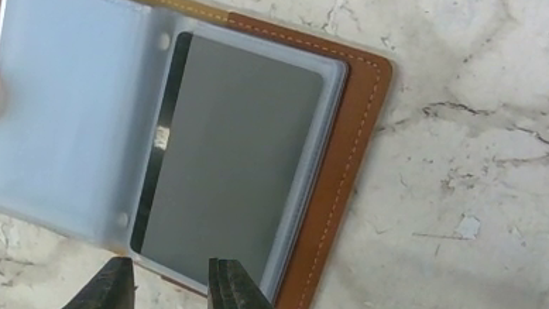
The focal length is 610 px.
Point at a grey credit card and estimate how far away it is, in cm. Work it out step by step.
Location: (239, 98)
Endpoints: (187, 275), (253, 53)
Apparent span = √((253 - 187)² + (275 - 53)²) = 232 px
Real span ≈ 8.4 cm
Distance from the camera = focal length × real span / apparent span = 610 × 8.4 / 232 = 22.1 cm
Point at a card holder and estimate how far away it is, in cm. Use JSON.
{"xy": [93, 43], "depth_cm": 21.9}
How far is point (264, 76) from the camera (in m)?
0.199
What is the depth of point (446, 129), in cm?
18.9
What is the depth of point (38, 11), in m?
0.224
